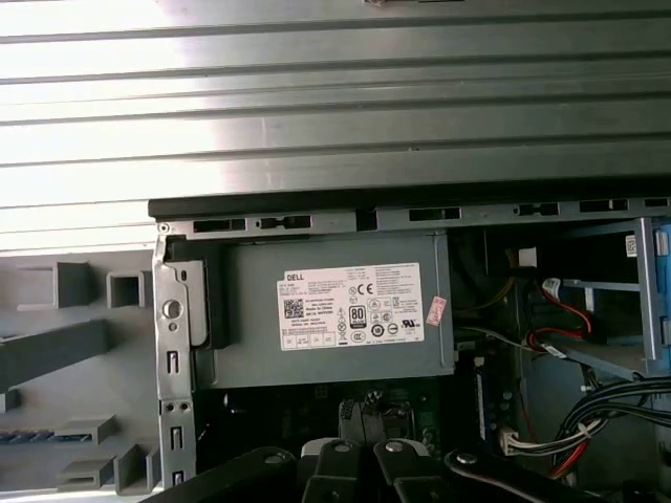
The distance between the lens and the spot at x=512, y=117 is 39 centimeters.
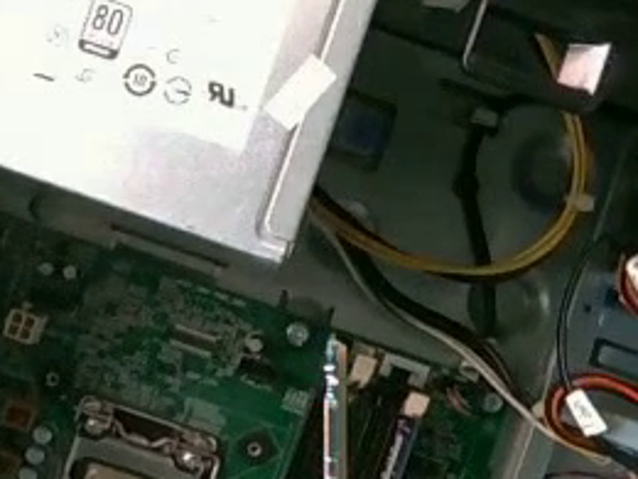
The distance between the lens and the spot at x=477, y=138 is 36 centimeters.
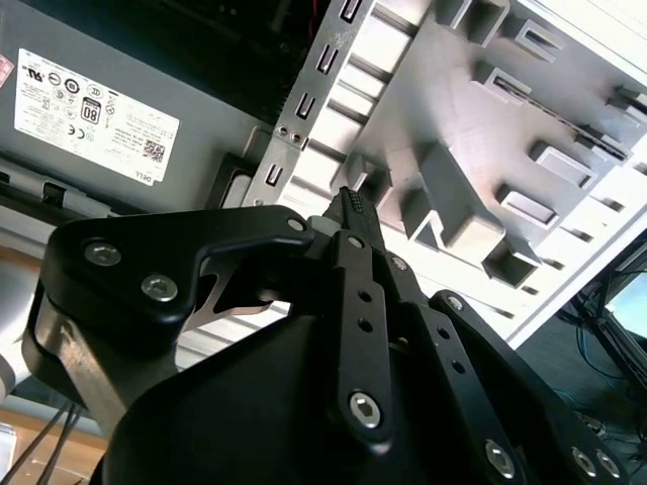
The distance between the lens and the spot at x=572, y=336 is 155 centimeters.
